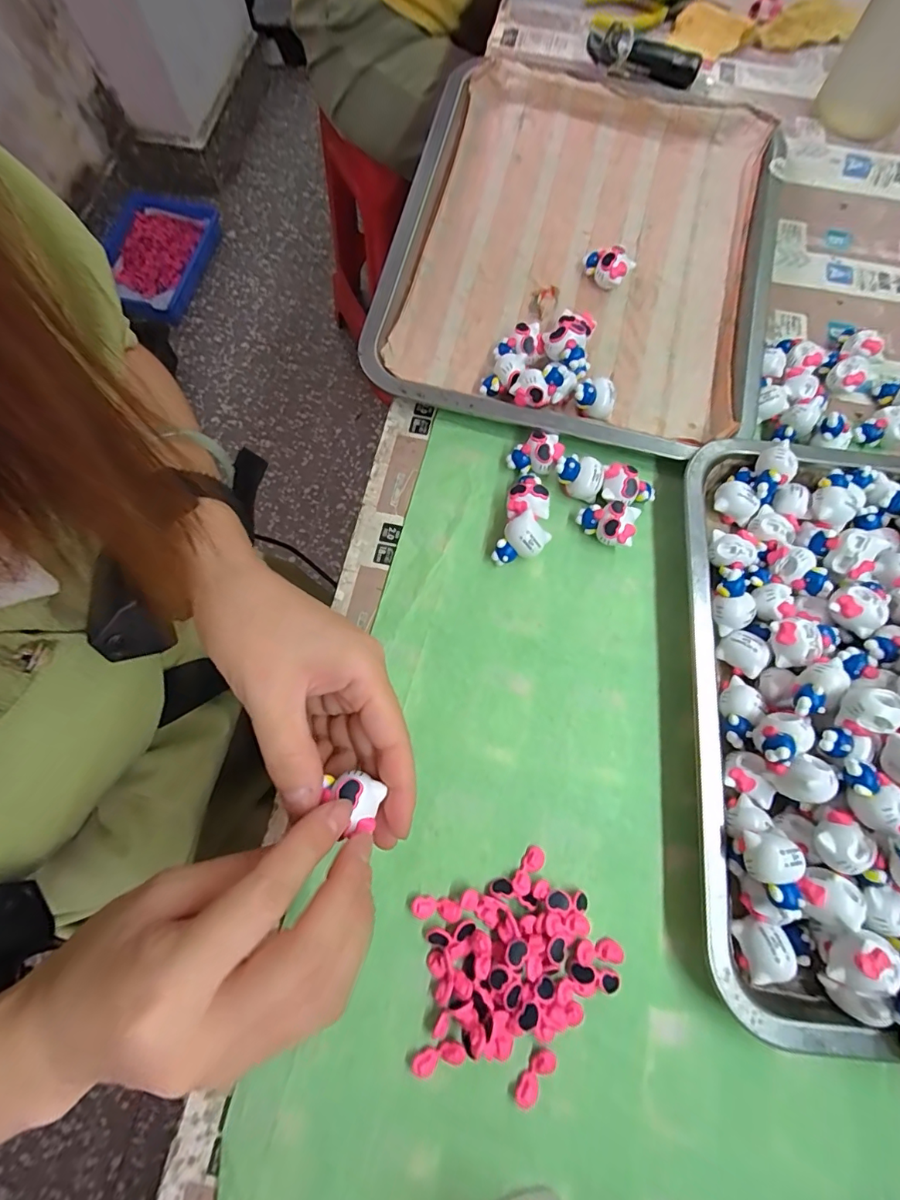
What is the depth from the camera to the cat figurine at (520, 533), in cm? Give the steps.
Edge pixels: (493, 561), (540, 523)
Physical size across the view ≈ 3.6 cm
Apparent size = √((540 - 493)² + (561 - 523)²) = 60 px
Focal length ≈ 490 px
Distance from the camera = focal length × physical size / apparent size = 490 × 3.6 / 60 = 29.4 cm
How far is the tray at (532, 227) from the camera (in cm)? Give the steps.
Edge pixels: (399, 221), (756, 299)
Physical size across the view ≈ 26.3 cm
Apparent size = √((756 - 399)² + (299 - 221)²) = 365 px
Distance from the camera = focal length × physical size / apparent size = 490 × 26.3 / 365 = 35.3 cm
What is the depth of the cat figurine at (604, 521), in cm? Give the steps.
Edge pixels: (575, 517), (639, 516)
Physical size across the view ≈ 3.9 cm
Apparent size = √((639 - 575)² + (517 - 516)²) = 64 px
Distance from the camera = focal length × physical size / apparent size = 490 × 3.9 / 64 = 29.9 cm
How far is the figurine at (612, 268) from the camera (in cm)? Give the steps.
Edge pixels: (624, 248), (594, 282)
Physical size across the view ≈ 3.3 cm
Apparent size = √((624 - 594)² + (282 - 248)²) = 45 px
Distance from the camera = focal length × physical size / apparent size = 490 × 3.3 / 45 = 35.9 cm
